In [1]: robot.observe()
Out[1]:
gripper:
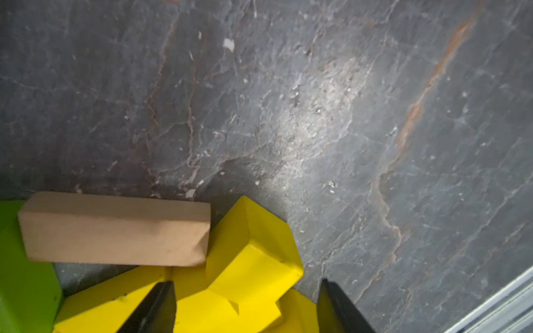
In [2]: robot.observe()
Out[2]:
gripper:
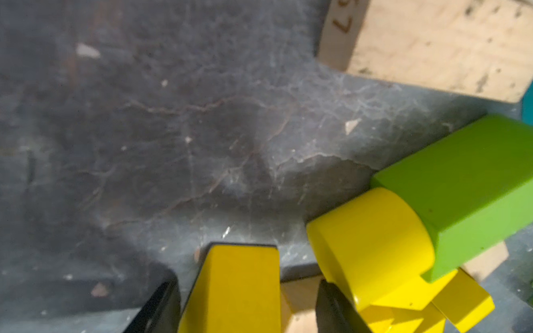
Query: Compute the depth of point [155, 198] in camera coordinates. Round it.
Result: The depth is 3 inches.
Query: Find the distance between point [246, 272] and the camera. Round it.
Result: Its depth is about 4 inches.
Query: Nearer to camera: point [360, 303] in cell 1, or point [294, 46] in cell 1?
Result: Point [294, 46] in cell 1 sits closer.
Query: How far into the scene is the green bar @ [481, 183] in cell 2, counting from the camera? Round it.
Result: It's about 4 inches away.
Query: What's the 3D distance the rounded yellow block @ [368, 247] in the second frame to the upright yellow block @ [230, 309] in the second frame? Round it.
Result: That's roughly 2 inches.
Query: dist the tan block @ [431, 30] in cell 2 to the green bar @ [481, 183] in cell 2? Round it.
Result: I'd say 2 inches.
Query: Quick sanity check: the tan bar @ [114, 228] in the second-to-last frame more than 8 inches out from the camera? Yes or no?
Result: no
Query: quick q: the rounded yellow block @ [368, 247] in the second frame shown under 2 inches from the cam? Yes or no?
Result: no
